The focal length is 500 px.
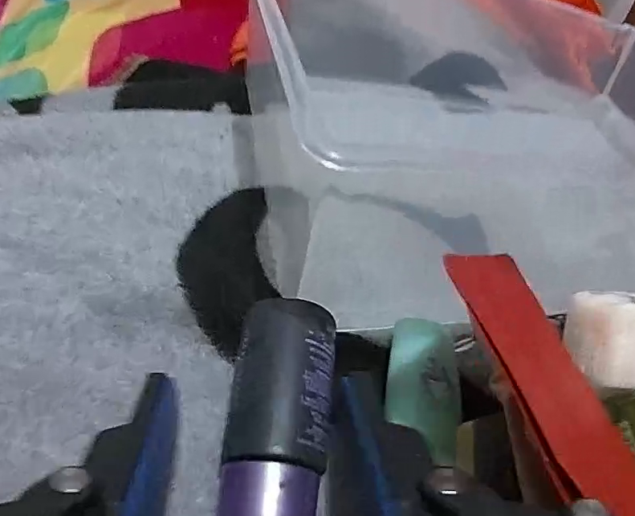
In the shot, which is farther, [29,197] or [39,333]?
[29,197]

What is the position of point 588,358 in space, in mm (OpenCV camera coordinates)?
(82, 29, 130)

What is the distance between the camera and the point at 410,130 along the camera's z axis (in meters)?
0.243

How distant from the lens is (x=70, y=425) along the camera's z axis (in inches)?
4.56

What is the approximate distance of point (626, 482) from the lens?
7.7cm

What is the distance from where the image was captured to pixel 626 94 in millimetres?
273

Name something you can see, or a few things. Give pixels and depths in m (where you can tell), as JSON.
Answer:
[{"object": "dark cap", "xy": [273, 467], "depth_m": 0.102}, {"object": "empty clear plastic bin", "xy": [502, 129]}, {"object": "grey blanket", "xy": [68, 258], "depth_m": 0.149}, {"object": "mint tube", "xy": [421, 387], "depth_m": 0.130}, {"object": "white roll", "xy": [618, 334], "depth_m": 0.125}]

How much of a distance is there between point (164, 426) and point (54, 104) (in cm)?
16.9

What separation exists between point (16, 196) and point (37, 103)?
2.54 inches

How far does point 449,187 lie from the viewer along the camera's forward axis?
0.361 ft

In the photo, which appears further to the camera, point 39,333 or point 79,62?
point 79,62

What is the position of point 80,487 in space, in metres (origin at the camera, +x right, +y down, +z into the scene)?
(-0.040, 0.040, 0.071)

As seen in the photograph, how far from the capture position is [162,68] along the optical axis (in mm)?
336

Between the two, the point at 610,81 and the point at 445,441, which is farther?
the point at 610,81

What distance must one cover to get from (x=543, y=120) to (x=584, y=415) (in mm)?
243

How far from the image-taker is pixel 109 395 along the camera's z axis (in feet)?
0.408

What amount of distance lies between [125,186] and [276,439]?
0.115m

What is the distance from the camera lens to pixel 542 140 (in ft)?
0.870
